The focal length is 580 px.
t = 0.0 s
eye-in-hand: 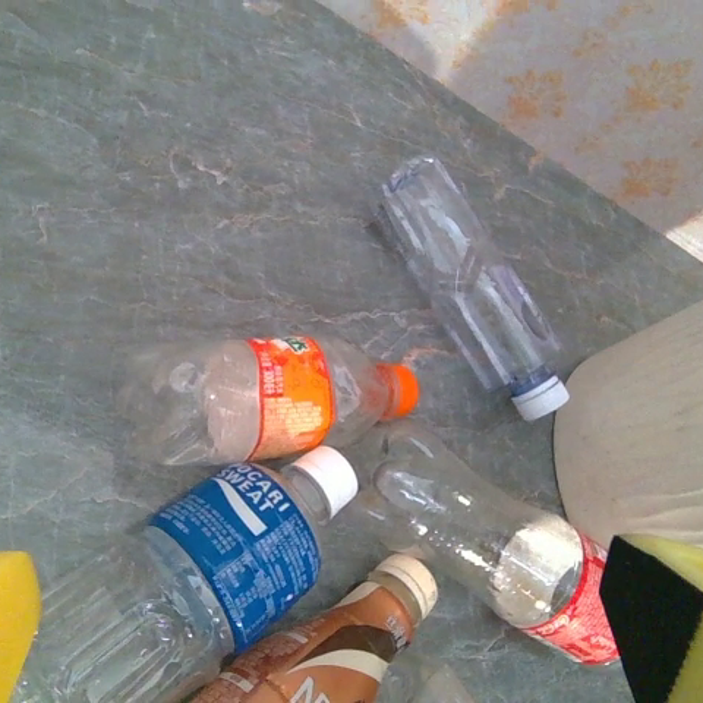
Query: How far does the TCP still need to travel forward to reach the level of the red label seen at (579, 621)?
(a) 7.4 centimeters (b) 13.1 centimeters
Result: b
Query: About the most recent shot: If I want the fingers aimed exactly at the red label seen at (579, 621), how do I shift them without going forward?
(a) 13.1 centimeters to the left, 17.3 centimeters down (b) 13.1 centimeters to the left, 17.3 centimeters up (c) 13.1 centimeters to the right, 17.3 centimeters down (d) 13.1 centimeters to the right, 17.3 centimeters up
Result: c
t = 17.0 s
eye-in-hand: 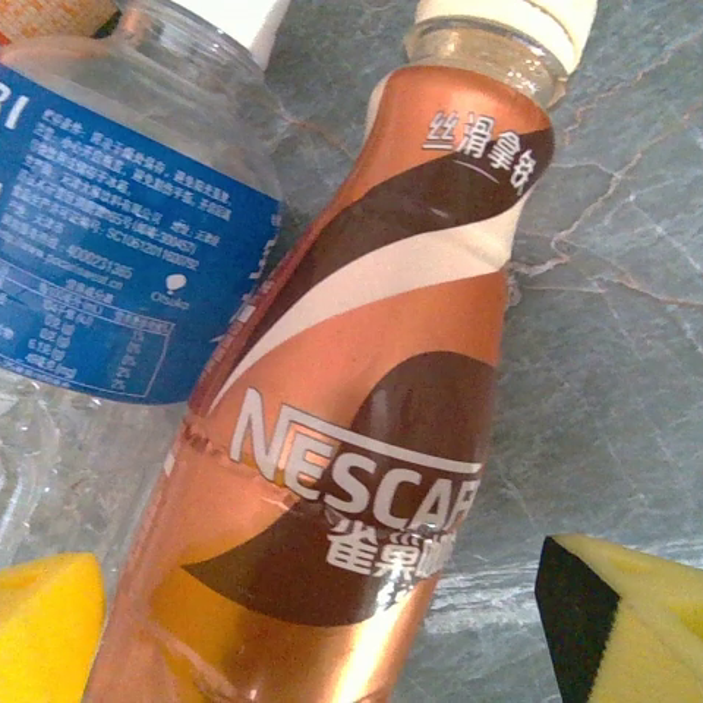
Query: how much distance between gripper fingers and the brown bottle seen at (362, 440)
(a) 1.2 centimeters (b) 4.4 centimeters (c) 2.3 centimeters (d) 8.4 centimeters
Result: c
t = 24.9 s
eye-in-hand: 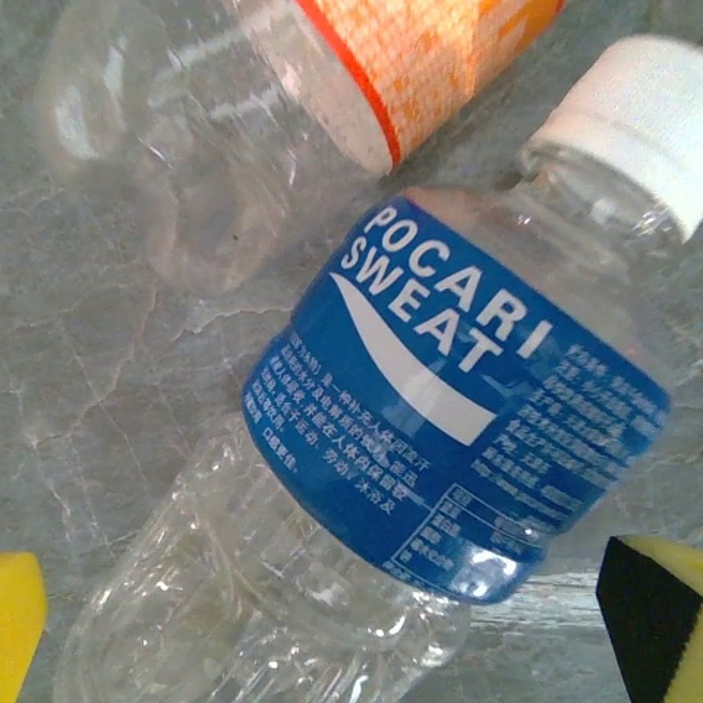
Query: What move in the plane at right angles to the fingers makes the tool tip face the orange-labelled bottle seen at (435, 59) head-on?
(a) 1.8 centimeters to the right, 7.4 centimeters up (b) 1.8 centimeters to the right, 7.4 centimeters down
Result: a
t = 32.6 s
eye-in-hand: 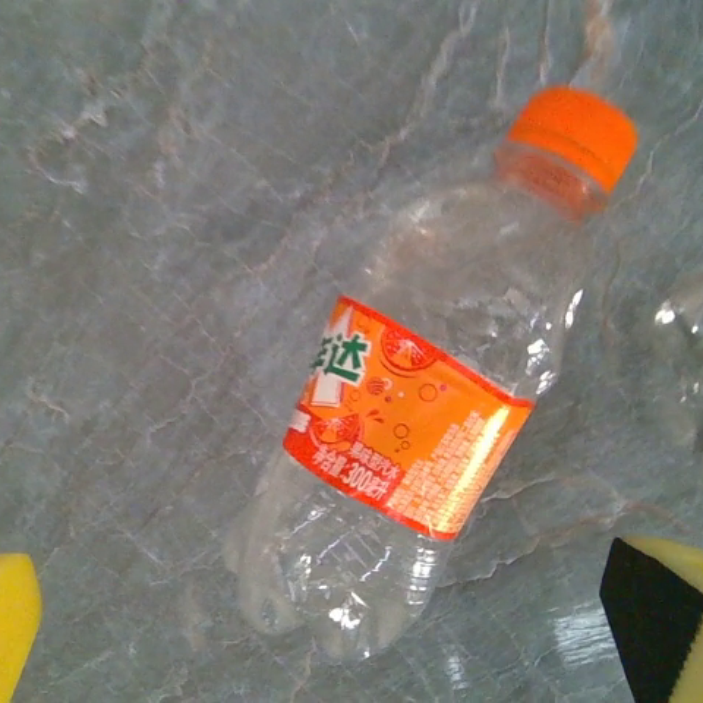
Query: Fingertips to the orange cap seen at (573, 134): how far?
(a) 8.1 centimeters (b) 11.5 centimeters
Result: b
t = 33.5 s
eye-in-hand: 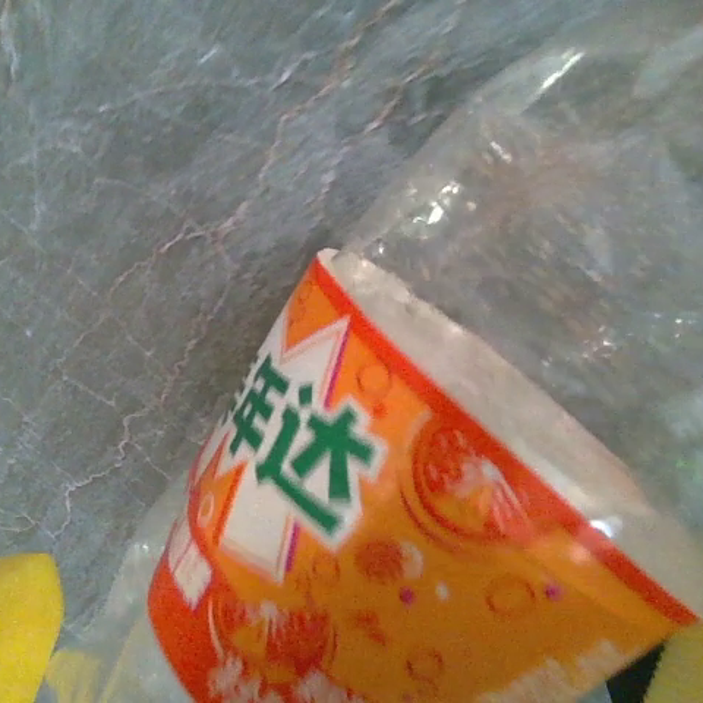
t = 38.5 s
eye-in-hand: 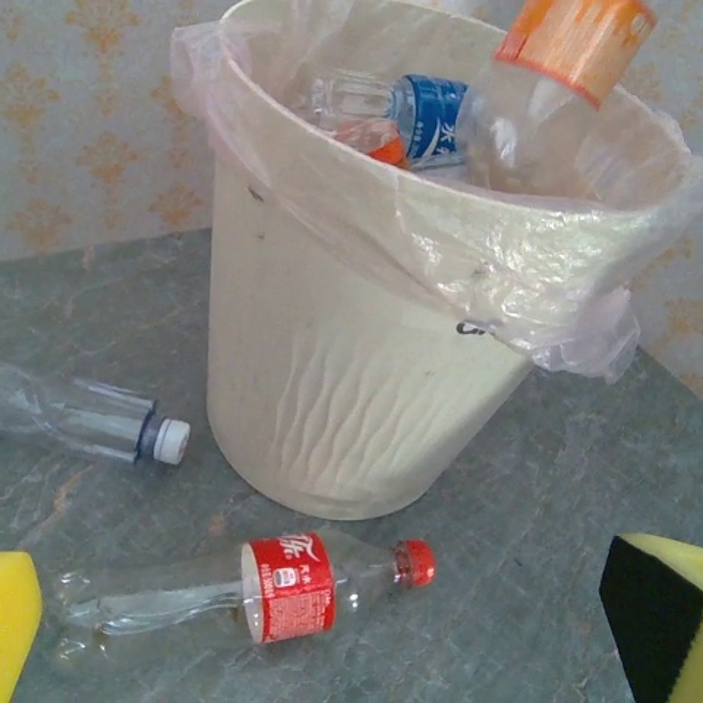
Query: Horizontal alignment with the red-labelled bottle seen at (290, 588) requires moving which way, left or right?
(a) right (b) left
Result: b
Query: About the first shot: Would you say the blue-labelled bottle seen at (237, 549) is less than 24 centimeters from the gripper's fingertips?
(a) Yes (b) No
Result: a
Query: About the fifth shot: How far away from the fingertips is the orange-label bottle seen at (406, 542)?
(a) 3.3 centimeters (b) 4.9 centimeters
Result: a
